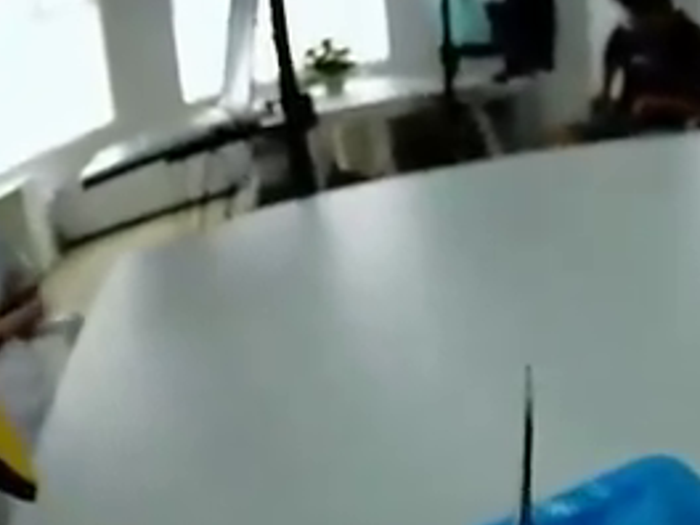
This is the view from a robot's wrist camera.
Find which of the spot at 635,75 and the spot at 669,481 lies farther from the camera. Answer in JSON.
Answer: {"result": "spot at 635,75"}
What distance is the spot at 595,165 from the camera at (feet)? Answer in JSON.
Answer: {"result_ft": 2.2}
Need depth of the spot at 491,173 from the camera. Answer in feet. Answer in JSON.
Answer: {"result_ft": 2.3}
